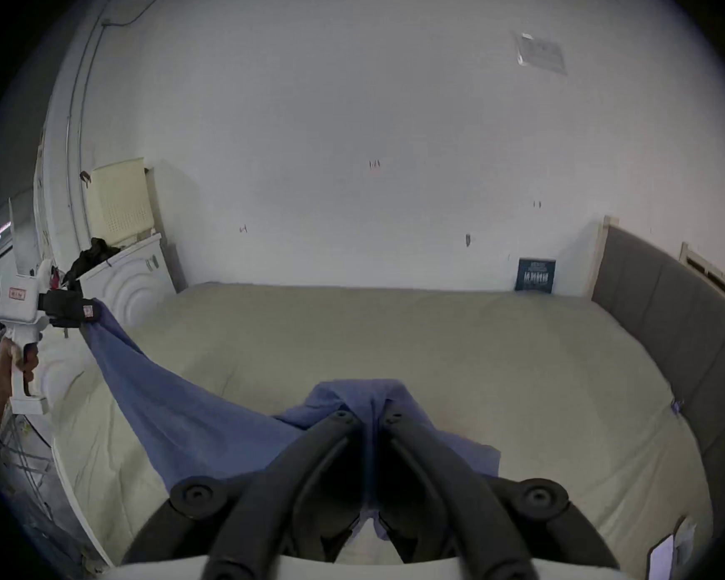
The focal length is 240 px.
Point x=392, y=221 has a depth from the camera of 0.844 m.
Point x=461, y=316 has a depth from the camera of 0.672 m.
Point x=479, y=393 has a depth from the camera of 0.417 m.
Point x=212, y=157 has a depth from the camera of 0.869 m.
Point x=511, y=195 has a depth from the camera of 0.693 m.
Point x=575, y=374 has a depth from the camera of 0.380 m.
